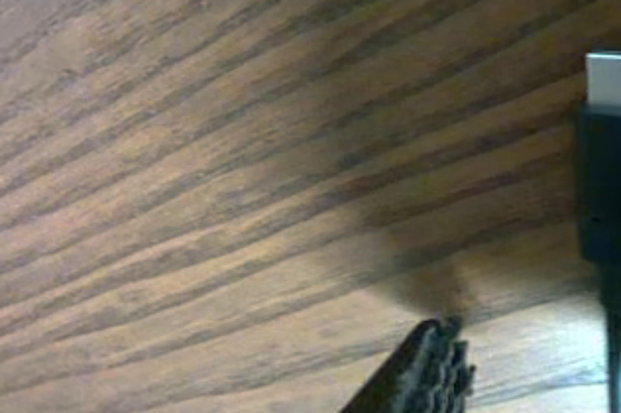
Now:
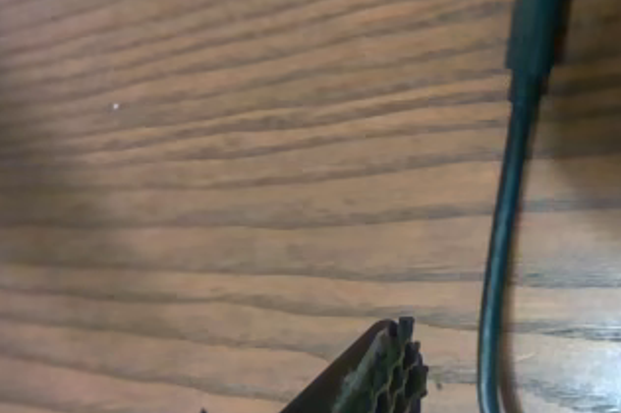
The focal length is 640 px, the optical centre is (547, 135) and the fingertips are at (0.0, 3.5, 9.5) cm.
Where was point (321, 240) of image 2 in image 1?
[312, 390]
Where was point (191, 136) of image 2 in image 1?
[70, 304]
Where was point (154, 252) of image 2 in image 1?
out of view
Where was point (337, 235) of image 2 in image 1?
[331, 378]
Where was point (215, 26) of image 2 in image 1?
[28, 147]
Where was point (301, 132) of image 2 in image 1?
[225, 260]
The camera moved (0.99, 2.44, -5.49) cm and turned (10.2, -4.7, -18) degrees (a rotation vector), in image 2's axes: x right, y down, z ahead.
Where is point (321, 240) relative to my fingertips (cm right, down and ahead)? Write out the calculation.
In image 1: (312, 390)
Lens distortion: small
With the camera's turn undone = (312, 390) rotated by (-10.2, 4.7, 18) degrees = (265, 436)
Disparity in y = 436 - 240 = 196 px
Pixels from centre = 436 - 135 = 301 px
Depth = (focal length * move down - pixels from centre * move ahead) / disparity = (640 * 2.44 - 301 * (-5.49)) / 196 = (1561.6 - (-1652.49)) / 196 = 3214.09 / 196 = 16.4 cm
Right of the camera = (x - centre x) * depth / focal length = (321 - 547) * 16.4 / 640 = -5.8 cm
Down from the camera = (y - centre y) * depth / focal length = (240 - 135) * 16.4 / 640 = 2.7 cm
From the fingertips = (right, down, depth) - fingertips = (-5.8, 2.7, 16.4) - (0.0, 3.5, 9.5) = (-5.8, -0.8, 6.9) cm
Is that point where the fingertips would close? no
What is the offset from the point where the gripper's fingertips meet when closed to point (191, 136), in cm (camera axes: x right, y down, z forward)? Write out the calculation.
In image 1: (70, 304)
Lens distortion: small
With the camera's turn undone = (70, 304) rotated by (-10.2, 4.7, 18) degrees = (84, 267)
Disparity in y = 267 - 136 = 131 px
Pixels from centre = 267 - 135 = 132 px
Depth = (focal length * move down - pixels from centre * move ahead) / disparity = (640 * 2.44 - 132 * (-5.49)) / 131 = (1561.6 - (-724.68)) / 131 = 2286.28 / 131 = 17.5 cm
Right of the camera = (x - centre x) * depth / focal length = (191 - 547) * 17.5 / 640 = -9.7 cm
Down from the camera = (y - centre y) * depth / focal length = (136 - 135) * 17.5 / 640 = 0.0 cm
From the fingertips = (right, down, depth) - fingertips = (-9.7, 0.0, 17.5) - (0.0, 3.5, 9.5) = (-9.7, -3.5, 8.0) cm
Is that point where the fingertips would close? no
